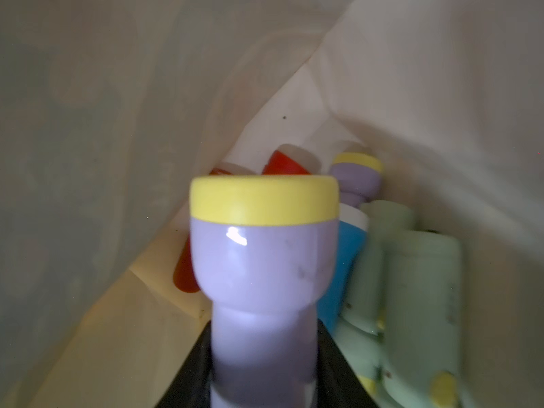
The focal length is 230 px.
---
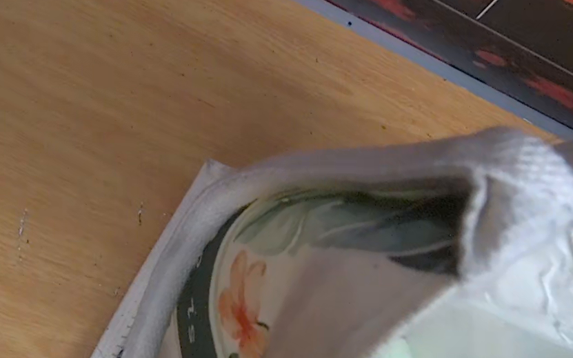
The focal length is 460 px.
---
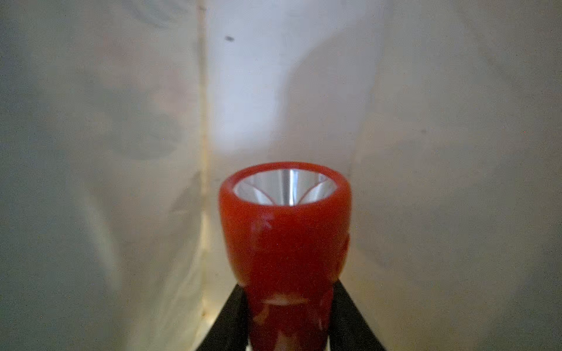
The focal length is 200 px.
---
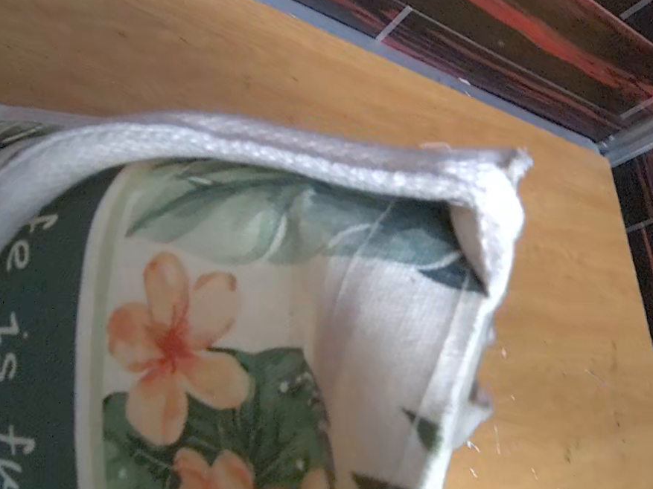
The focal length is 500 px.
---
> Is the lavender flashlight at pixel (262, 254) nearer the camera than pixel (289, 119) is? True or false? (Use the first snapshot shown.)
true
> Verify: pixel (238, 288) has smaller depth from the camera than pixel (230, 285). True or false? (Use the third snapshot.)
true
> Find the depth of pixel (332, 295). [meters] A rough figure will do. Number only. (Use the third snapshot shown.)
0.08
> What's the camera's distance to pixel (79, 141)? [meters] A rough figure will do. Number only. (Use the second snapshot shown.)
0.35
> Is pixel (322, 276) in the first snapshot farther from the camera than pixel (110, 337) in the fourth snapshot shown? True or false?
false
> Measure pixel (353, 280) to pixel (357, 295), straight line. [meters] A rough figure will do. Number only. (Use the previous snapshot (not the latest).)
0.01
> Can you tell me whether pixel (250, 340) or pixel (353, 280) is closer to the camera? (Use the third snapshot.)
pixel (250, 340)
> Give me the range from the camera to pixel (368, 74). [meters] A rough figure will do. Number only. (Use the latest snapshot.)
0.56
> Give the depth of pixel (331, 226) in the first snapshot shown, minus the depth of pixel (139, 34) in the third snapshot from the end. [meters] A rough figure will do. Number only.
-0.34
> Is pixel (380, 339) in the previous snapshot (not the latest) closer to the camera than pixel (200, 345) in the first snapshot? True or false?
false
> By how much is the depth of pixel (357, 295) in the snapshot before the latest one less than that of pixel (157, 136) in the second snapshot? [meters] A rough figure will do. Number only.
0.24
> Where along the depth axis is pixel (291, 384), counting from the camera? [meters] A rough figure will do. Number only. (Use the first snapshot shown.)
0.07
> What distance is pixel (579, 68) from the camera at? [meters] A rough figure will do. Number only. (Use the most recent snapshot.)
0.70
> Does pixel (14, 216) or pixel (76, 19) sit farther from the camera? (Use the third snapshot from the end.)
pixel (76, 19)
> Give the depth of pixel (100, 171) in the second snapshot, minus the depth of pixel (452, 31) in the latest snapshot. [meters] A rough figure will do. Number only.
-0.26
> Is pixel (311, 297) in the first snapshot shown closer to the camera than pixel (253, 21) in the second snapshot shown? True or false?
true
